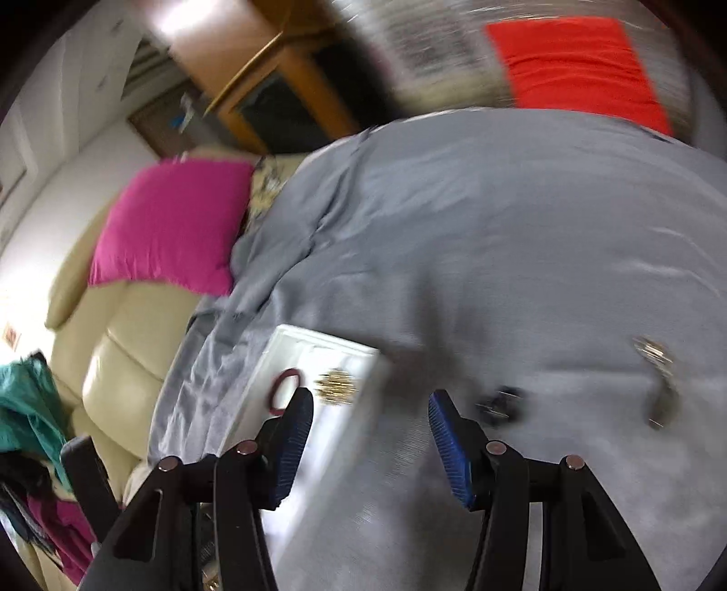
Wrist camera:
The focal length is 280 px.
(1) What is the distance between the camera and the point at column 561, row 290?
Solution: 21 cm or so.
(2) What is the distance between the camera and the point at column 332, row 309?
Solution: 34 cm or so.
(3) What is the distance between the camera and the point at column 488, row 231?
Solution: 31 cm or so.
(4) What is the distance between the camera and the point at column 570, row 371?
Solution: 17 cm or so.
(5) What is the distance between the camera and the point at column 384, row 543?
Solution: 17 cm or so.
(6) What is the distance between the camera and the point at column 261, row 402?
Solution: 29 cm or so.
